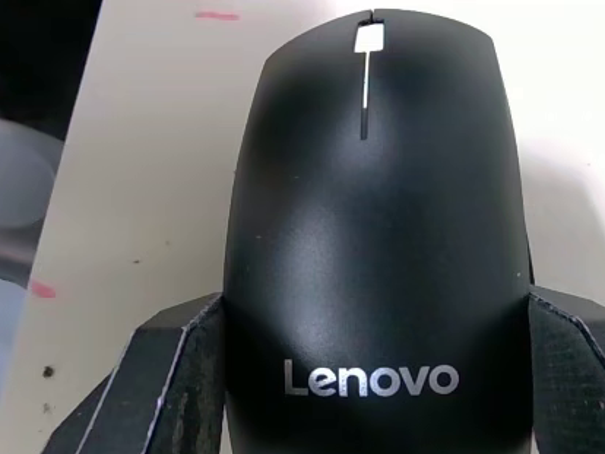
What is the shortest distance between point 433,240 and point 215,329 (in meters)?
0.036

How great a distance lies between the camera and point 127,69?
0.190 metres

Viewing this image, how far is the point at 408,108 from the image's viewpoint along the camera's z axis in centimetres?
10.1

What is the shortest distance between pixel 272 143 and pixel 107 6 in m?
0.130

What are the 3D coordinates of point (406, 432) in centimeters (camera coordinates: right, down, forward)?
(1.5, 2.9, 7.9)

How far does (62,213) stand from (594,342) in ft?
0.483

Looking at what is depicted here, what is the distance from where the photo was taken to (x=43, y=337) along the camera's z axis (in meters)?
0.153

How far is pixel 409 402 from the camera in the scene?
0.080 meters

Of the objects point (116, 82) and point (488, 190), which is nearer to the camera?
point (488, 190)

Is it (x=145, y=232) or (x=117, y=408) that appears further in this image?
(x=145, y=232)

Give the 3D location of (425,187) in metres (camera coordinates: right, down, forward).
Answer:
(0.020, -0.006, 0.093)

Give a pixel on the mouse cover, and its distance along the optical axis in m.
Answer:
(371,216), 0.090 m

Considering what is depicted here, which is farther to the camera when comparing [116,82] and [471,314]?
[116,82]

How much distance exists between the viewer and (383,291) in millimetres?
85

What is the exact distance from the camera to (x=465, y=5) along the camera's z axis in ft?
0.603

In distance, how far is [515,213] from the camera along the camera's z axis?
99mm

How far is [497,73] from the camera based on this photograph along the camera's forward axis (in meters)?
0.119

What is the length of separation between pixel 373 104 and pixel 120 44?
0.409ft
